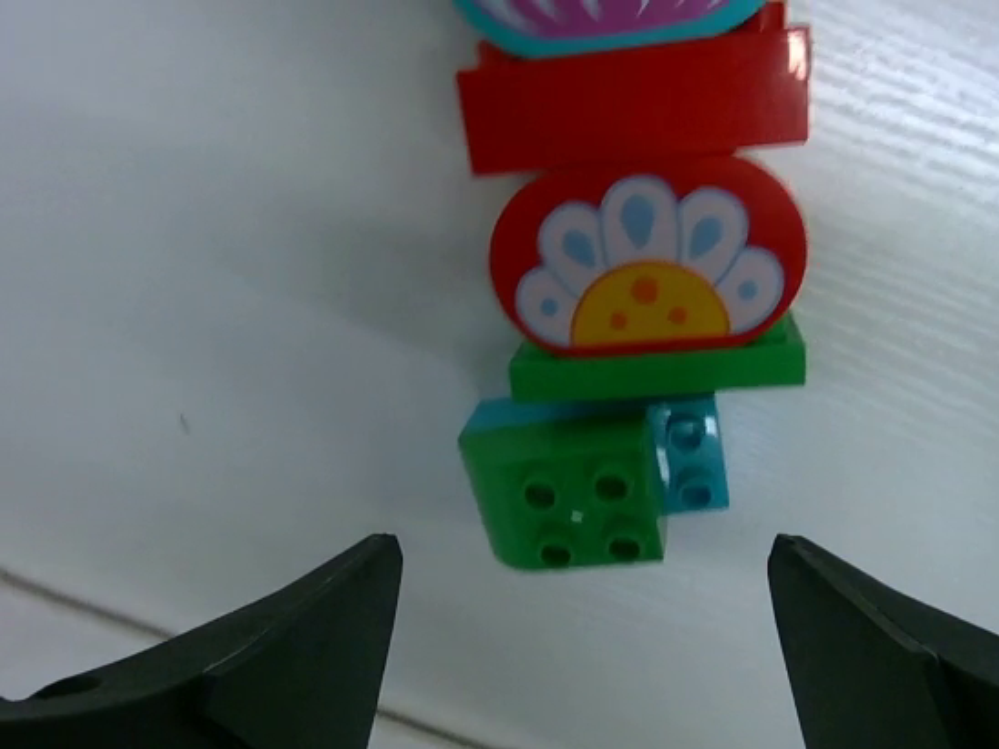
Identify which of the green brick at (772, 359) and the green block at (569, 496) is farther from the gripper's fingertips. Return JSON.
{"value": "green brick"}
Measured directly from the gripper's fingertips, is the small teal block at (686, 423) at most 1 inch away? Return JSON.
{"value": false}
